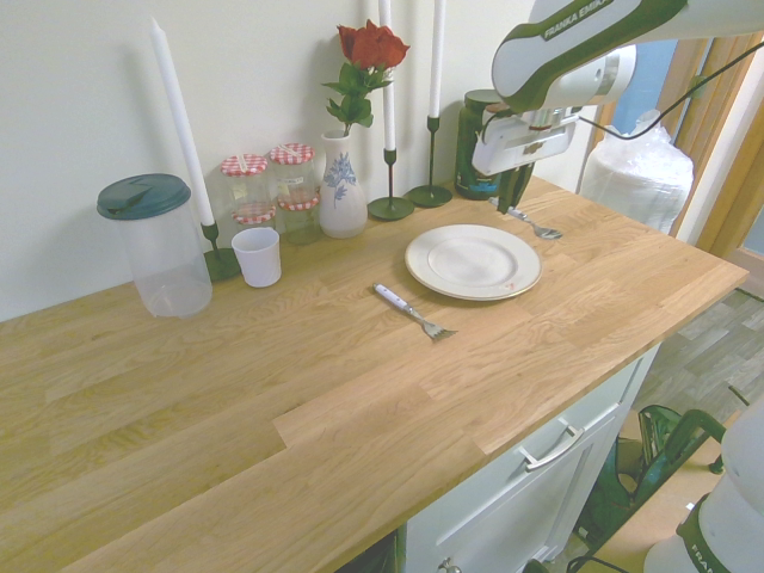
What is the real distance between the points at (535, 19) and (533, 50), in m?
0.140
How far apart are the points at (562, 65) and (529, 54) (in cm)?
4.8
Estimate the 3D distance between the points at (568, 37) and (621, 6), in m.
0.060
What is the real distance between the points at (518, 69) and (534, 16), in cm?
14.3
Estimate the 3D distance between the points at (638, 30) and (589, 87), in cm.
14.4
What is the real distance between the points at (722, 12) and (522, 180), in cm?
41.3
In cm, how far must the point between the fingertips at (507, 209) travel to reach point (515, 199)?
2.5
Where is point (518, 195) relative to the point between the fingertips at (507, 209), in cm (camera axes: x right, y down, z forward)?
1.1, -2.0, -2.7
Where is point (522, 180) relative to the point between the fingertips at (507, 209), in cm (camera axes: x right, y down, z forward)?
1.2, -4.1, -4.6
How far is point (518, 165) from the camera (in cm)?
74.9
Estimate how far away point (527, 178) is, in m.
0.794
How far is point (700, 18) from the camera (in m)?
0.393
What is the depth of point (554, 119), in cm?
68.8
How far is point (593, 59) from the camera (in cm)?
47.4
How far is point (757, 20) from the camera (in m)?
0.383
